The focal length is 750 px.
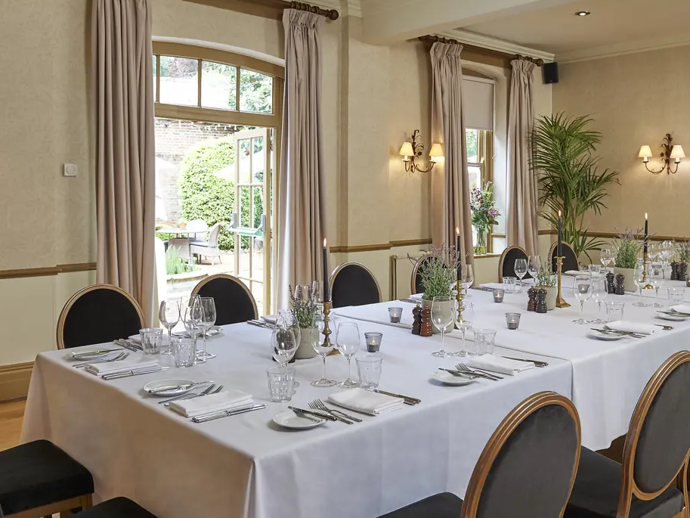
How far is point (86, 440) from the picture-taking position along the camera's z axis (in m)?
2.44

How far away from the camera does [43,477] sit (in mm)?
2342

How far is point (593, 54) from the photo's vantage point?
8.08 metres

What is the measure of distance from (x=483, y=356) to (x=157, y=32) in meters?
3.88

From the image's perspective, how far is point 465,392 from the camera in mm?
2192

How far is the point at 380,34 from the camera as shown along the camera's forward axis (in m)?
6.25

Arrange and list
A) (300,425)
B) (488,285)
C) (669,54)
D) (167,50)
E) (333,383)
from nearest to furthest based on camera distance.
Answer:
(300,425) → (333,383) → (488,285) → (167,50) → (669,54)

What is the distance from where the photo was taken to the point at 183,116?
5.70 m

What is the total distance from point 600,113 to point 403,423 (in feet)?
23.1

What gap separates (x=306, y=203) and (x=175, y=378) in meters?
3.82

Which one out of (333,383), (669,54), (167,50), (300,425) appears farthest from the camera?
(669,54)

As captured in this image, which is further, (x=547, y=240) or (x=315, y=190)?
(x=547, y=240)

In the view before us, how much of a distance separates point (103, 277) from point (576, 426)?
3.99 m

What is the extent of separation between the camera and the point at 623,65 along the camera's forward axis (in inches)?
310

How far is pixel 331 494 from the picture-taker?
72.9 inches

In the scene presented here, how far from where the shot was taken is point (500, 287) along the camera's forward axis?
4.33 meters

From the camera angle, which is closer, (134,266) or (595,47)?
(134,266)

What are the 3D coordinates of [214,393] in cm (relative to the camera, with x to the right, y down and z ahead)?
(-37, 39, 219)

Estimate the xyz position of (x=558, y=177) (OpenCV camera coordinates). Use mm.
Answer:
(2353, -899, 8061)

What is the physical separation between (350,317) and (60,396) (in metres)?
1.36

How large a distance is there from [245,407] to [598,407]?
133 centimetres

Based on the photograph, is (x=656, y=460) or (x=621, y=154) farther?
(x=621, y=154)

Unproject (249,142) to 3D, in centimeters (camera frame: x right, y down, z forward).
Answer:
(-80, -99, 644)
